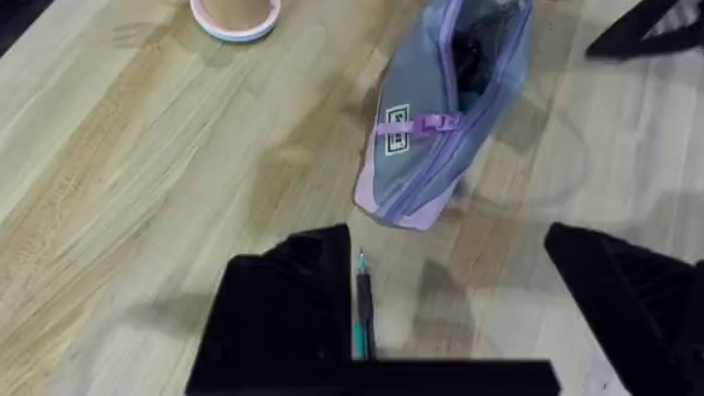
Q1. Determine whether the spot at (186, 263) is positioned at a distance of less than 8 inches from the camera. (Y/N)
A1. N.

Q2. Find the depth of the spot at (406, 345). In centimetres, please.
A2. 33.9

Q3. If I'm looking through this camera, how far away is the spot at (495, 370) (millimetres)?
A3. 86

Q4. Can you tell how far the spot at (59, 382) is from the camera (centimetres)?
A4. 29.4

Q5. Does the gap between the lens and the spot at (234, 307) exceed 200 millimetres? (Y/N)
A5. N.

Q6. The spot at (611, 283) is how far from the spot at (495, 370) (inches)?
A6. 2.6

